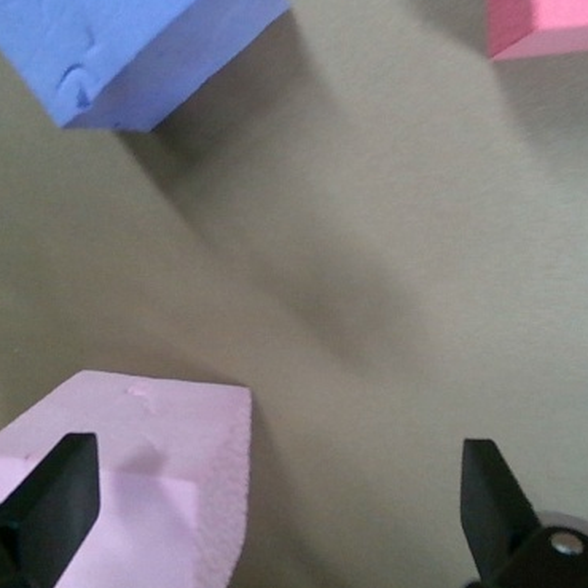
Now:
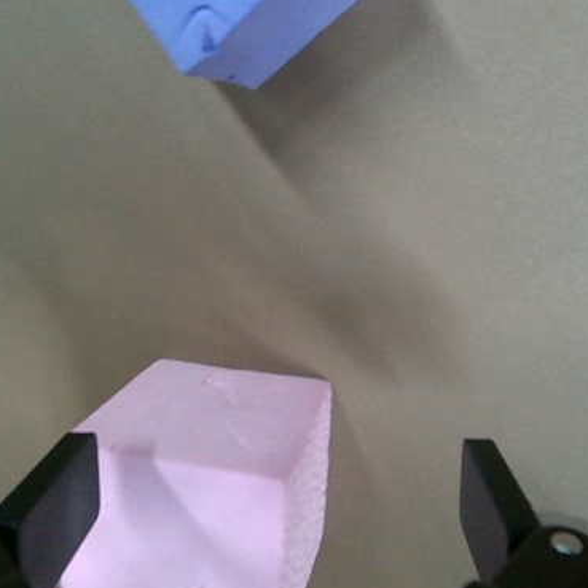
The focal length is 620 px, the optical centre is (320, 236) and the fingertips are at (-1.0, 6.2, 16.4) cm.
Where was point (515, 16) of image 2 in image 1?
[386, 67]
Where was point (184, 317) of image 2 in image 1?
[98, 335]
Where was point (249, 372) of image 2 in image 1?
[170, 380]
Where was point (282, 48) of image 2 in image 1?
[167, 98]
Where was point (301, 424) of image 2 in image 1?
[219, 429]
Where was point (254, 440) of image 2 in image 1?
[172, 445]
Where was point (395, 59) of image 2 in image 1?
[278, 105]
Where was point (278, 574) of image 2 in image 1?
[191, 574]
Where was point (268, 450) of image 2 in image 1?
[186, 454]
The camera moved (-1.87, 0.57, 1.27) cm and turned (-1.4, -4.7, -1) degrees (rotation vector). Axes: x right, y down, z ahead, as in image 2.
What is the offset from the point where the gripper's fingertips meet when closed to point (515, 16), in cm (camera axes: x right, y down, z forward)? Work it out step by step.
In image 1: (386, 67)
Lens distortion: small
With the camera's turn undone = (386, 67) rotated by (1.4, 4.7, 1) degrees = (442, 50)
Parallax in x = 442 - 515 = -73 px
Pixels from centre = 442 - 320 = 122 px
Depth = (focal length * move right - pixels from centre * move ahead) / parallax = (620 * (-1.87) - 122 * 1.27) / (-73) = (-1159.4 - 154.94) / (-73) = -1314.34 / (-73) = 18.0 cm
Right of the camera = (x - centre x) * depth / focal length = (515 - 320) * 18.0 / 620 = 5.7 cm
Down from the camera = (y - centre y) * depth / focal length = (16 - 236) * 18.0 / 620 = -6.4 cm
Offset = (right, down, depth) - fingertips = (5.7, -6.4, 18.0) - (-1.0, 6.2, 16.4) = (6.7, -12.6, 1.6) cm
Between the fingers? no
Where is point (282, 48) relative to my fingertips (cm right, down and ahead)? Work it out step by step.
In image 1: (167, 98)
Lens distortion: small
With the camera's turn undone = (167, 98) rotated by (1.4, 4.7, 1) degrees = (222, 82)
Parallax in x = 222 - 282 = -60 px
Pixels from centre = 222 - 320 = -98 px
Depth = (focal length * move right - pixels from centre * move ahead) / parallax = (620 * (-1.87) - (-98) * 1.27) / (-60) = (-1159.4 - (-124.46)) / (-60) = -1034.94 / (-60) = 17.2 cm
Right of the camera = (x - centre x) * depth / focal length = (282 - 320) * 17.2 / 620 = -1.1 cm
Down from the camera = (y - centre y) * depth / focal length = (48 - 236) * 17.2 / 620 = -5.2 cm
Offset = (right, down, depth) - fingertips = (-1.1, -5.2, 17.2) - (-1.0, 6.2, 16.4) = (-0.1, -11.4, 0.8) cm
Between the fingers? no
